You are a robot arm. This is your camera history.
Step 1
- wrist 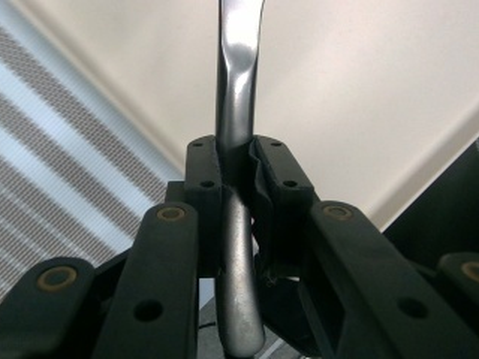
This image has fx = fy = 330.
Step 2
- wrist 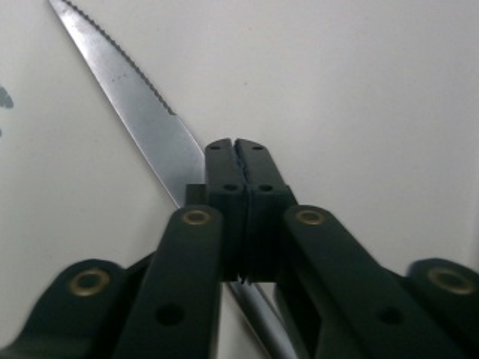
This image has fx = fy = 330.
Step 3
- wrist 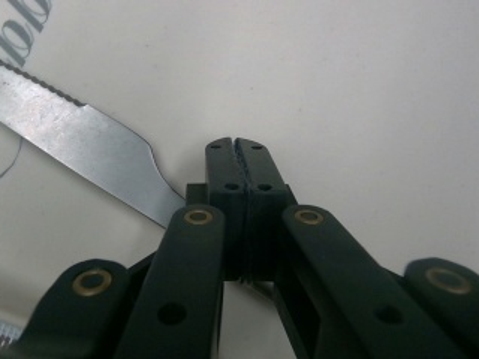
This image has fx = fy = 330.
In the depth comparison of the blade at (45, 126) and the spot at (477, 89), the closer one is the blade at (45, 126).
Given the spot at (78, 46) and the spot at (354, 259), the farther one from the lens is the spot at (78, 46).
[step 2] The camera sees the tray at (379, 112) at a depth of 15.1 centimetres.
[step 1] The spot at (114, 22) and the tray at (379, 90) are 15.1 centimetres apart.
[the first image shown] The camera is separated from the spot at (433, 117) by 21.2 centimetres.
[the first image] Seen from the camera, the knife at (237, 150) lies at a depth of 9.9 centimetres.
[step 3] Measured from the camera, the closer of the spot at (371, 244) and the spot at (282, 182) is the spot at (282, 182).
